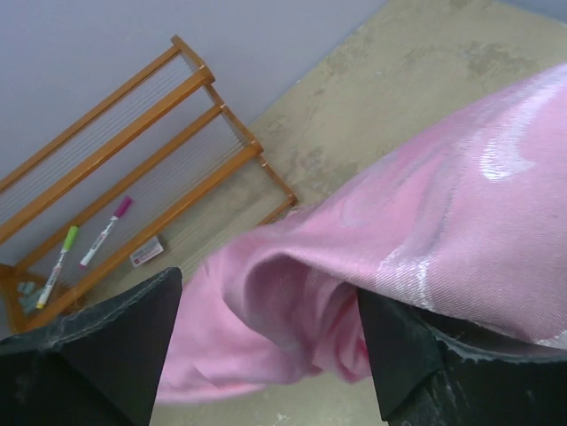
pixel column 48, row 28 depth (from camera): 460 millimetres.
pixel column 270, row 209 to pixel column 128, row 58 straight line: 357 millimetres.
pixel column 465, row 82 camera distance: 684 millimetres.
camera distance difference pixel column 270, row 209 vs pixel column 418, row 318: 603 millimetres.
